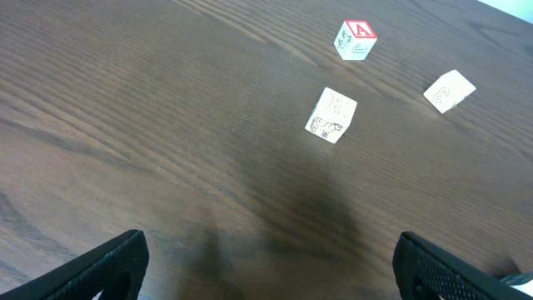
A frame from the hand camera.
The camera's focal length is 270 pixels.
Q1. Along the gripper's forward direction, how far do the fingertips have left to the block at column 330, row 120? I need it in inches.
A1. About 5.4 in along the axis.

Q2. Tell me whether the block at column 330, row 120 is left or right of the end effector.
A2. From what I can see, right.

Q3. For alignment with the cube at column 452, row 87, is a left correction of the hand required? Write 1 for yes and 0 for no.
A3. 0

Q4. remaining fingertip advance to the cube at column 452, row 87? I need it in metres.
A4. That'd be 0.209 m.

